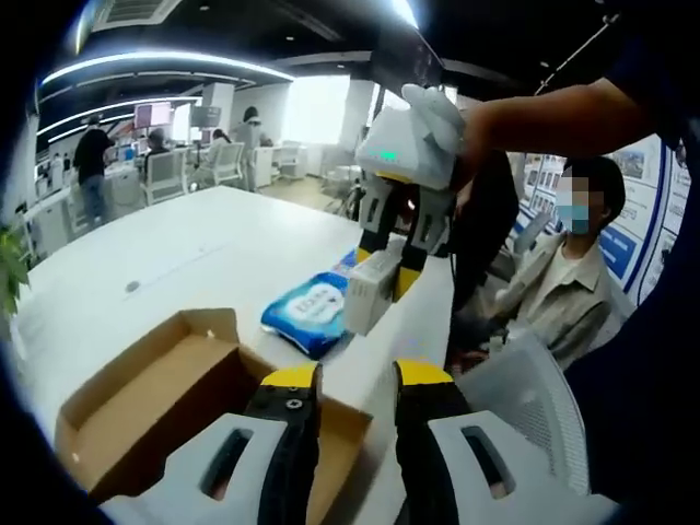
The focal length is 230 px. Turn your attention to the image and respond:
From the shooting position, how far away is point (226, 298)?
14.87 inches

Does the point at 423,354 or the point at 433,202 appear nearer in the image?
the point at 433,202

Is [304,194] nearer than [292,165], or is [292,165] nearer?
[304,194]

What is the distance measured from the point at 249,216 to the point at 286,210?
0.147 m

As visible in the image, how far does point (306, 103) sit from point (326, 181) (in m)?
3.232

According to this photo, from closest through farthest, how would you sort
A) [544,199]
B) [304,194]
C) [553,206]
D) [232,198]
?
[232,198] → [553,206] → [544,199] → [304,194]

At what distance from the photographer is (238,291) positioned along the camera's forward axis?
402mm

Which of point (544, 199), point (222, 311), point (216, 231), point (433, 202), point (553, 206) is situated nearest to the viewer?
point (433, 202)

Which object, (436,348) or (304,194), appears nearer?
(436,348)

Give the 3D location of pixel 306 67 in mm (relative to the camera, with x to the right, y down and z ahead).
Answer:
(-1145, -4275, 3681)

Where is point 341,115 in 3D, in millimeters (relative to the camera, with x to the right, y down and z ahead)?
(-365, -3159, 4311)

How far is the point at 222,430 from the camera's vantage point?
47 mm

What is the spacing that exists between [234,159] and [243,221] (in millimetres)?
2624

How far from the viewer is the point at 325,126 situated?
4.441m

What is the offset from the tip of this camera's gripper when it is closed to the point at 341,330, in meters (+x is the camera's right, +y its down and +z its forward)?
(-0.023, 0.055, 0.211)

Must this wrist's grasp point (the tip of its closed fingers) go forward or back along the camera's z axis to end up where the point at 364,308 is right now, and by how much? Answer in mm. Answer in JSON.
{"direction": "forward", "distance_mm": 66}

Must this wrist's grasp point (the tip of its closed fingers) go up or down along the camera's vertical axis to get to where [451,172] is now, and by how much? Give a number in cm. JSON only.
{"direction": "up", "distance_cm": 11.8}

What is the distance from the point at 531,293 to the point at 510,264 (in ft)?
3.324

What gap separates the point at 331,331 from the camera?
12.77 inches

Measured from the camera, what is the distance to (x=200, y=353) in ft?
0.671

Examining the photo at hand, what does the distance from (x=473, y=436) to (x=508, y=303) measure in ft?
2.998

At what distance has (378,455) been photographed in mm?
196

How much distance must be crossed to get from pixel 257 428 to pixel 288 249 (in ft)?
1.800

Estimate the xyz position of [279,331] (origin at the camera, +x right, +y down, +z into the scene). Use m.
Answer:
(-0.117, 0.105, 0.315)

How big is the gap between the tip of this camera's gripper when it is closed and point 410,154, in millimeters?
125

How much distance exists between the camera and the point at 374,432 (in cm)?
22.4

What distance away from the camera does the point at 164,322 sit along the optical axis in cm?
23.8
